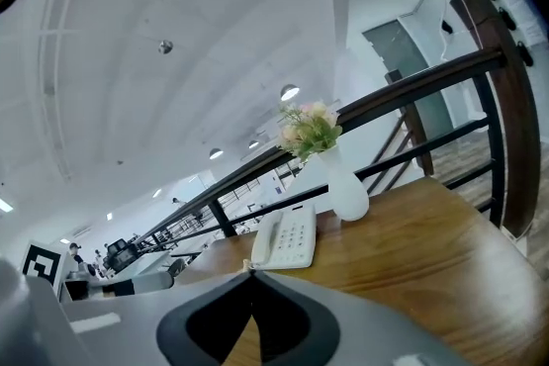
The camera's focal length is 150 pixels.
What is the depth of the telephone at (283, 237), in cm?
41.0
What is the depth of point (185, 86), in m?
2.993
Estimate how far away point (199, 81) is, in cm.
305.2
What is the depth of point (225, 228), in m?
0.919
